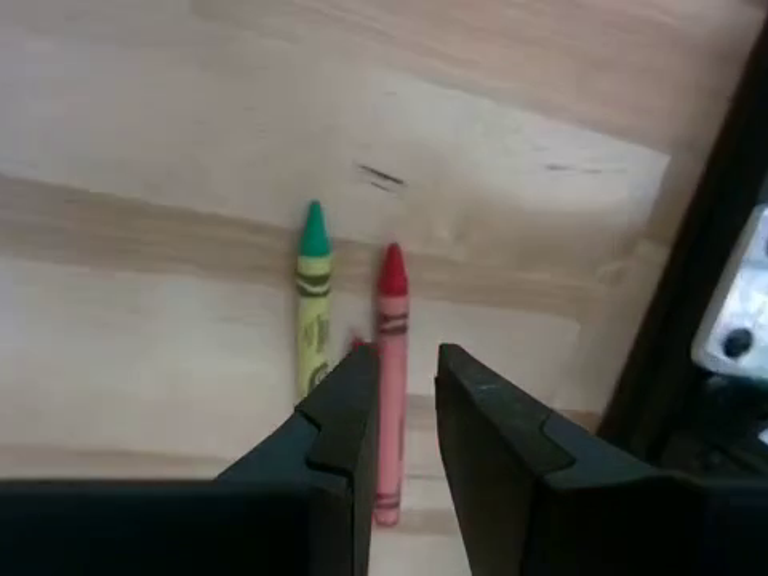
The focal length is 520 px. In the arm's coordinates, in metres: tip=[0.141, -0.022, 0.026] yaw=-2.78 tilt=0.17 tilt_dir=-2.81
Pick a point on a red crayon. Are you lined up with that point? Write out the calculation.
Red crayon: pixel (394, 296)
Where the gripper would land: (381, 304)
Error right in the image ≈ 0.003 m
Error up in the image ≈ 0.003 m
Image right, in the arm's axes = (cos(yaw), sin(yaw)) = (cos(-2.78), sin(-2.78)) = (-0.935, -0.354)
Image up, in the arm's axes = (-sin(yaw), cos(yaw)) = (0.354, -0.935)
Move = error right × image right + error up × image up = 0.003 × (-0.935, -0.354) + 0.003 × (0.354, -0.935) = (-0.002, -0.004) m
New position = tip + move = (0.141, -0.022) + (-0.002, -0.004) = (0.139, -0.026) m
Distance to move = √((-0.002)² + (-0.004)²) = 0.004 m
Lined up (within 0.02 m)? 0.004 < 0.02, so yes
